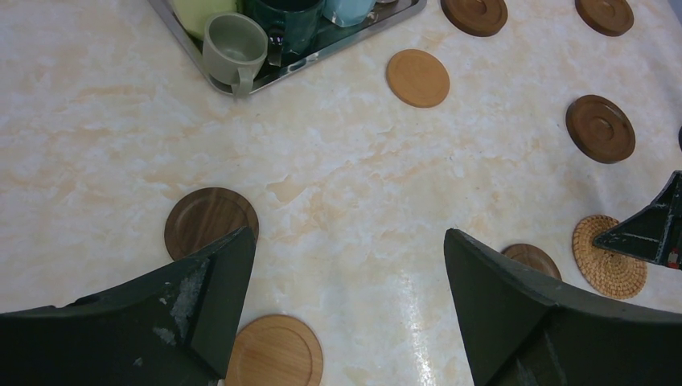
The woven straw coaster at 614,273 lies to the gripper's right.
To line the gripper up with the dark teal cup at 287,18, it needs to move 6cm left.
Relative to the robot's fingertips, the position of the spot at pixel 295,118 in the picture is higher.
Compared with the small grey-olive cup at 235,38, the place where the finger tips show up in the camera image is lower.
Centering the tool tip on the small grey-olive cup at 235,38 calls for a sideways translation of 12cm left.
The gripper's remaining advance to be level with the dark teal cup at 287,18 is 29cm.
